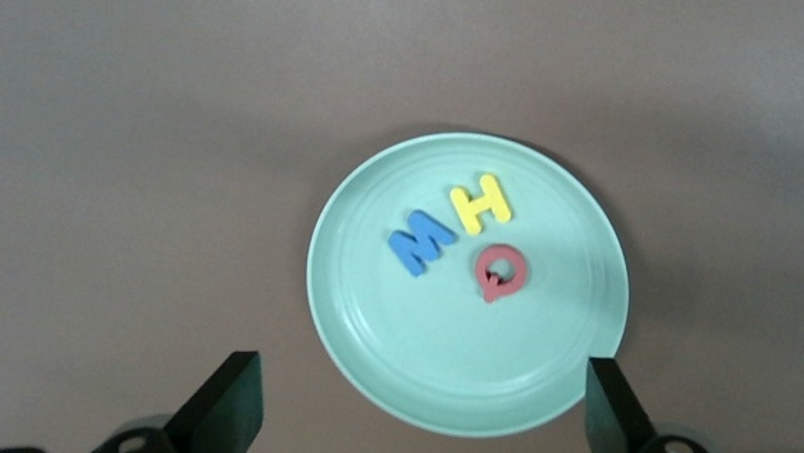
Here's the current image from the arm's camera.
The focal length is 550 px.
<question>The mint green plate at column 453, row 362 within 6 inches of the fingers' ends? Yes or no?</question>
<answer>No.</answer>
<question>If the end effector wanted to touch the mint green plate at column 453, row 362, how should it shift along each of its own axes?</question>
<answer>Right 0.2 inches, down 3.2 inches, forward 7.9 inches.</answer>
